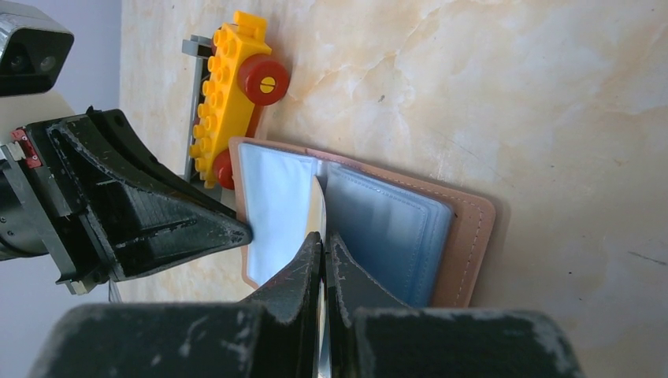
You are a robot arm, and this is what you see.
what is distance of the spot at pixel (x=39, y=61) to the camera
7.4in
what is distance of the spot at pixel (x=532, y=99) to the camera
4.0in
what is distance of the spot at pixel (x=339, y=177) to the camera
6.1in
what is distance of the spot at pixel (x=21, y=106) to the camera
7.6in
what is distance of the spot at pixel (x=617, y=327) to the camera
3.5in
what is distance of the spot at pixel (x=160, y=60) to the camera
16.0in
